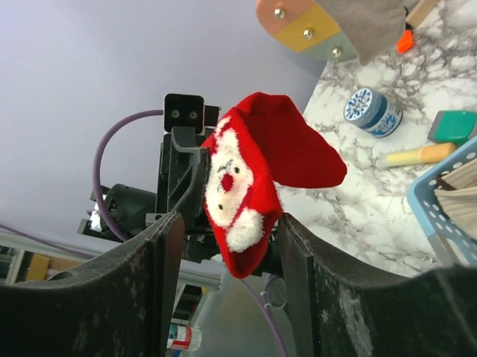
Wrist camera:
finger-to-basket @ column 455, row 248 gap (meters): 0.27
